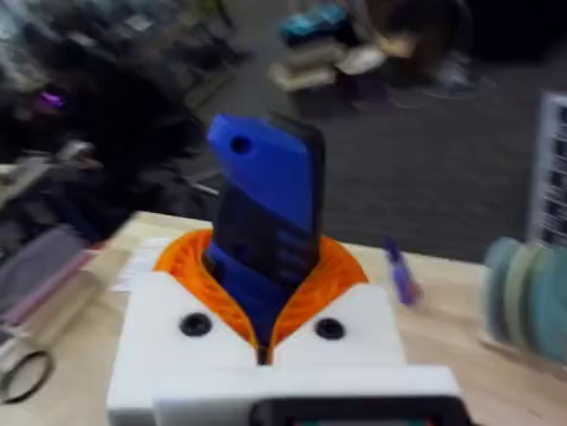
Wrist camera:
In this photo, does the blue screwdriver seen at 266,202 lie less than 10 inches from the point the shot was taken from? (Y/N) Y
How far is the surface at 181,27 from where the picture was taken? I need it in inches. approximately 163.1 inches
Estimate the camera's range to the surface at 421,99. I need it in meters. approximately 2.918 meters
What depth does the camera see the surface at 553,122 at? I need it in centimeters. approximately 138.2 centimeters
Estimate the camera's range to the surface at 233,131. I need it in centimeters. approximately 15.5 centimeters
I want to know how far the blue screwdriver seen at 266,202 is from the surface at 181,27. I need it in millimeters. approximately 4484 millimeters
